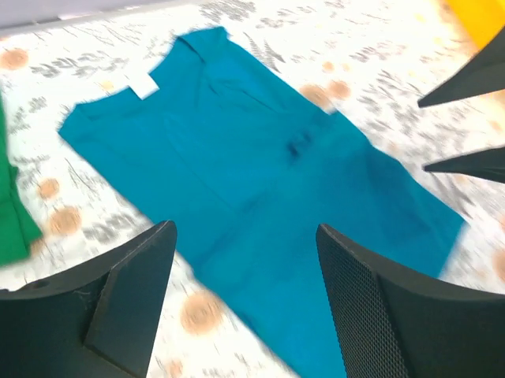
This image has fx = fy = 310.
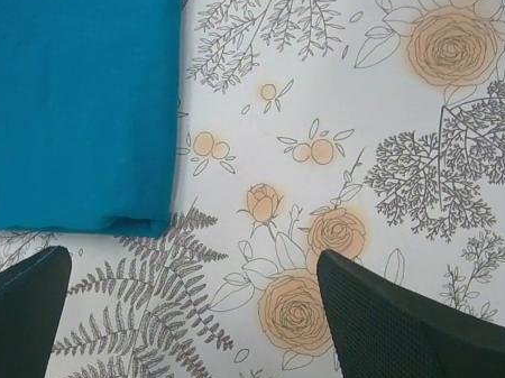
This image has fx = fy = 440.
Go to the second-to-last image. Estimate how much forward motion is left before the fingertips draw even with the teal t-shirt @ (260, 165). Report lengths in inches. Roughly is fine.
6 inches
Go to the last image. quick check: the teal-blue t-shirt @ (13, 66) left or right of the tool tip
left
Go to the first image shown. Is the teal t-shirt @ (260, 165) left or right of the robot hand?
right
